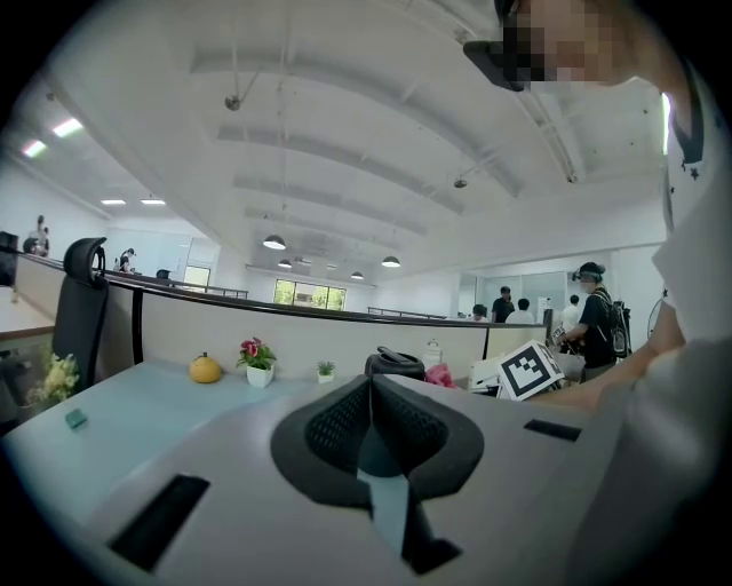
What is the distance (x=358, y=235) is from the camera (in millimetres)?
5485

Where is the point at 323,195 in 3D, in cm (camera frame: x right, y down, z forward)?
(-106.6, -245.2, 397.7)

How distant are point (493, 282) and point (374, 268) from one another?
4356 mm

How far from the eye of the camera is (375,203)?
13.515ft

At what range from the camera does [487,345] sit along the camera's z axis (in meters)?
0.99

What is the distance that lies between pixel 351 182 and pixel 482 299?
4.93 metres

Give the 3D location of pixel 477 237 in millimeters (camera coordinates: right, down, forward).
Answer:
(2700, -1306, 3623)

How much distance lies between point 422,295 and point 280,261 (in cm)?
503.3

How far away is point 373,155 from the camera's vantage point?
2.65 m

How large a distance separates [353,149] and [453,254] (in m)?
3.43

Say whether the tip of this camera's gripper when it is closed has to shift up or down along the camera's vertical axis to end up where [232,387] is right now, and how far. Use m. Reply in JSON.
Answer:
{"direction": "down", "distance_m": 0.237}

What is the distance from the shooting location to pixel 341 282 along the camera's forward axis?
21.500 ft

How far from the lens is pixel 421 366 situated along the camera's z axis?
269mm

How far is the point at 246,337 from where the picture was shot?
506 millimetres

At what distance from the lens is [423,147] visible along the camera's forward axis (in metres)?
2.28

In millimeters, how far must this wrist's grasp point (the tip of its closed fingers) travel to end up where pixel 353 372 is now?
603

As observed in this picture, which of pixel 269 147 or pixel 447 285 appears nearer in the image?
pixel 269 147

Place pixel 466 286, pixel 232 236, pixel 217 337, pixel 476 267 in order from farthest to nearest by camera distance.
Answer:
pixel 466 286 > pixel 232 236 > pixel 476 267 > pixel 217 337

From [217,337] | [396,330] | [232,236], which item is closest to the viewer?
[217,337]

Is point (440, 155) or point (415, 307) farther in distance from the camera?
point (415, 307)

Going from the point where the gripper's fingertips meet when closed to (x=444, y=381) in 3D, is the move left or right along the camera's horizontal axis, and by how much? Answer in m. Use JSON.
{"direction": "right", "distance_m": 0.134}

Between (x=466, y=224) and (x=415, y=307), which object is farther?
(x=415, y=307)

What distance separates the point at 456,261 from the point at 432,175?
218.5 cm

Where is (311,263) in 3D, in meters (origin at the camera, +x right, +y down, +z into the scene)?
(-1.985, -1.036, 6.193)

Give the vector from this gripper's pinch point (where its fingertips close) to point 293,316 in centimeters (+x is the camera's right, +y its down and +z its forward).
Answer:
(-25.8, 3.3, 46.2)

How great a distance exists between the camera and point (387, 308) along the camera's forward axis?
21.757 ft

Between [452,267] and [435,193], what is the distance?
190.2 cm
